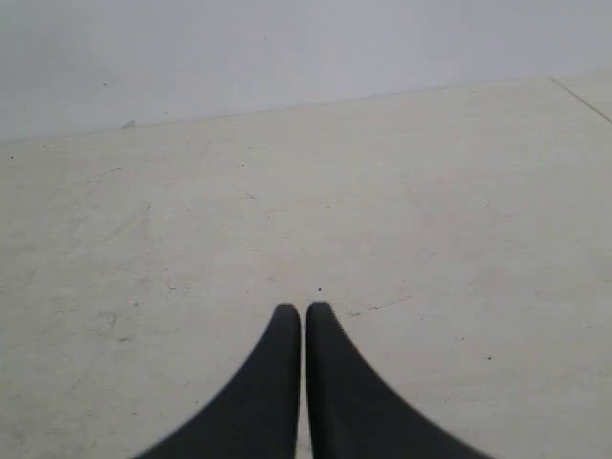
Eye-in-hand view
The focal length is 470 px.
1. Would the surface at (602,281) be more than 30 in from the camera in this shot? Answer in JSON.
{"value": false}
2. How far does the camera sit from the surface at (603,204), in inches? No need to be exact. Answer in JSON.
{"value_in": 16}
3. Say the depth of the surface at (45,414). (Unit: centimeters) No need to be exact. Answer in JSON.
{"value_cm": 31}
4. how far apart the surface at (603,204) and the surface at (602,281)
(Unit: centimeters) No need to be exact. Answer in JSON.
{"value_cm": 10}
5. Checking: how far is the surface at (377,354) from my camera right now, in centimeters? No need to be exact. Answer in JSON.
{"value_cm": 32}
